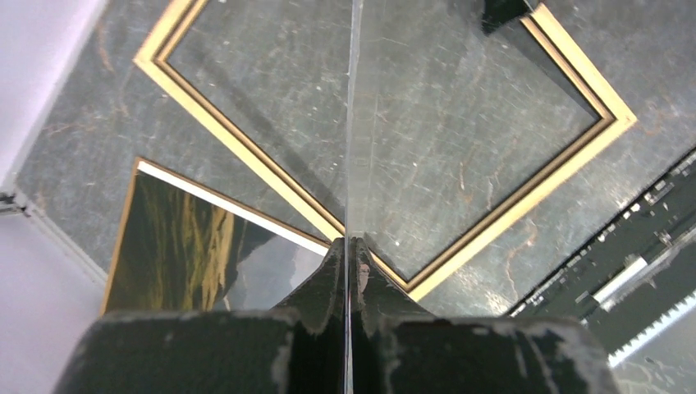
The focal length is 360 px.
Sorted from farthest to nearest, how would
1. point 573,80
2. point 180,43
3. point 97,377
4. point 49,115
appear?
point 49,115, point 180,43, point 573,80, point 97,377

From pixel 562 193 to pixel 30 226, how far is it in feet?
2.809

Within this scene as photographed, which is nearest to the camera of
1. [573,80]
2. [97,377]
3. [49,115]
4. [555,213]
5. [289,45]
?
[97,377]

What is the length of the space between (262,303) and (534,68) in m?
0.472

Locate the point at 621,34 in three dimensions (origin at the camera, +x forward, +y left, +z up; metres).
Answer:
(0.380, -0.290, 0.177)

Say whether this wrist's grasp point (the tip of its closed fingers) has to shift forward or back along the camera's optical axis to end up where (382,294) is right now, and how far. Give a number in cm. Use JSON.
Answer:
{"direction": "back", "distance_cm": 6.4}

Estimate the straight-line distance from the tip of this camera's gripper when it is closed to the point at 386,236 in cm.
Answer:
32.5

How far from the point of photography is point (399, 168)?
1.485ft

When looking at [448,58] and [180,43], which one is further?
[180,43]

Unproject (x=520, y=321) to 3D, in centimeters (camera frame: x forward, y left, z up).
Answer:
(3.3, -1.6, -1.2)

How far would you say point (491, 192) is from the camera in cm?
43.3

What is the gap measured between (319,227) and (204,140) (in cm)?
20.8

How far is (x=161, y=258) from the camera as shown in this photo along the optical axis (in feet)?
1.802

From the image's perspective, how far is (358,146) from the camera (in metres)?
0.459

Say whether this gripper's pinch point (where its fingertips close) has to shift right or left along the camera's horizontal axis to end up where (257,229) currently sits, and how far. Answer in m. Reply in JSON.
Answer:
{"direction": "left", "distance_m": 0.135}

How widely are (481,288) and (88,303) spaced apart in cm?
64.9

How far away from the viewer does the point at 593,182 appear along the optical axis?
40.7 cm

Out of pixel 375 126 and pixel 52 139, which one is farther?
pixel 52 139

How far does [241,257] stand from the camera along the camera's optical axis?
517 millimetres

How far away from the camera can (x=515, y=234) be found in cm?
43.4

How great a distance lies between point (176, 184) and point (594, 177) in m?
0.553

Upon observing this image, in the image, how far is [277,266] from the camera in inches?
19.93

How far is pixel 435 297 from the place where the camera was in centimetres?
46.8

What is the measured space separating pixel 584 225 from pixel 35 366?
756 millimetres

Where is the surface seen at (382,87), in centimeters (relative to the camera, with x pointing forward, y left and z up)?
(44.1, -3.6, 13.8)

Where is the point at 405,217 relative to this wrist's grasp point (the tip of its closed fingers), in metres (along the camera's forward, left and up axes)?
(0.311, -0.069, -0.007)

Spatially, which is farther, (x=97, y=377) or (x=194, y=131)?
(x=194, y=131)
